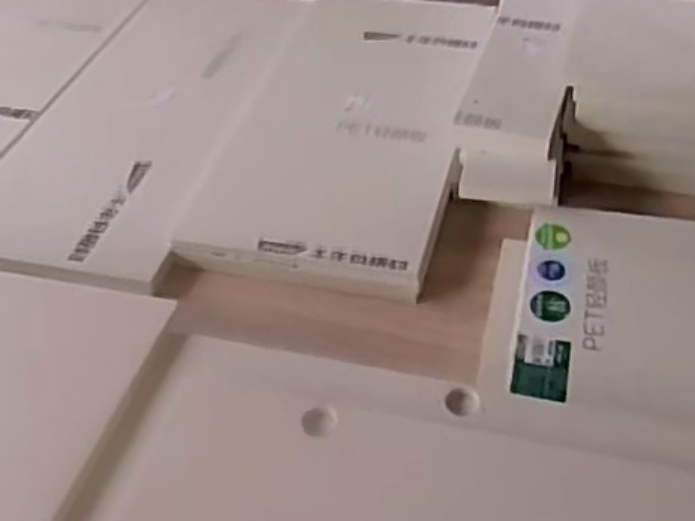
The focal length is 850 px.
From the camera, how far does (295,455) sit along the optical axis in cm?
87.4

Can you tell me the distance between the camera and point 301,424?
2.872ft

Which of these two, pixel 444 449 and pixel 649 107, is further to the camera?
pixel 649 107

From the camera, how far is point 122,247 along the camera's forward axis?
1257 millimetres

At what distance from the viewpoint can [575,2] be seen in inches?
51.87

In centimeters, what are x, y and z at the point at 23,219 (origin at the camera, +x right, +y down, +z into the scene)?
(-48.5, -6.6, 132.8)

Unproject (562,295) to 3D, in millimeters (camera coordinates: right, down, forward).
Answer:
(275, 45, 1065)

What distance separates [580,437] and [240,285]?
49.1 cm

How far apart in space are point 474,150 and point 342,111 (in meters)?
0.254

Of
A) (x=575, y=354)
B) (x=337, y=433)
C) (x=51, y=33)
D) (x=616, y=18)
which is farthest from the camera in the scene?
(x=51, y=33)

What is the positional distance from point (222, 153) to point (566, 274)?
58.3 cm

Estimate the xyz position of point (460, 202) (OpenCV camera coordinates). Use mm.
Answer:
(165, -83, 1208)

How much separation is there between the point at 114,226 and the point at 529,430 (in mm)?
696

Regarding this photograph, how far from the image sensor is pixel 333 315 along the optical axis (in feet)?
3.783

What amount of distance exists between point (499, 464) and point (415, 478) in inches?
3.63

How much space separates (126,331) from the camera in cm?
116.7

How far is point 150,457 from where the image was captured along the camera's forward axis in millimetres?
875

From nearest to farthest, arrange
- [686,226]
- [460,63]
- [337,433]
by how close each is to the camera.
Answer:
[337,433] < [686,226] < [460,63]

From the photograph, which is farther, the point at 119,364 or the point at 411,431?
the point at 119,364

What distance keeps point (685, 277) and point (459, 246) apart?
304mm

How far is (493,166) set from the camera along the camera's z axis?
47.45 inches

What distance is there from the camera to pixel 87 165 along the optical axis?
1.393 meters

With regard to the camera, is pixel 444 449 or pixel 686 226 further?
pixel 686 226
